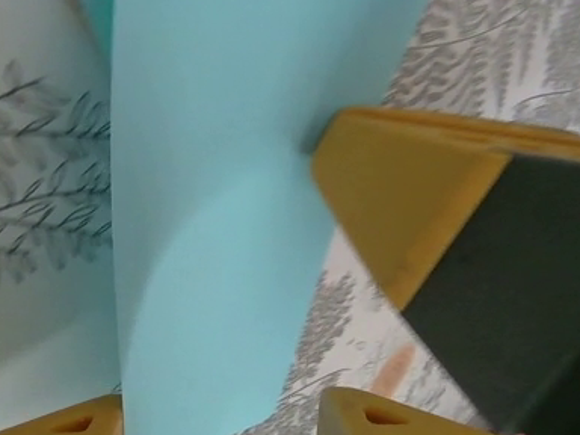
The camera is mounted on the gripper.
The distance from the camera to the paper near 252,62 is 11 centimetres.
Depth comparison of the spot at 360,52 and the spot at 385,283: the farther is the spot at 360,52.
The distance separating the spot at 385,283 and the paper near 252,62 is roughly 5 centimetres.
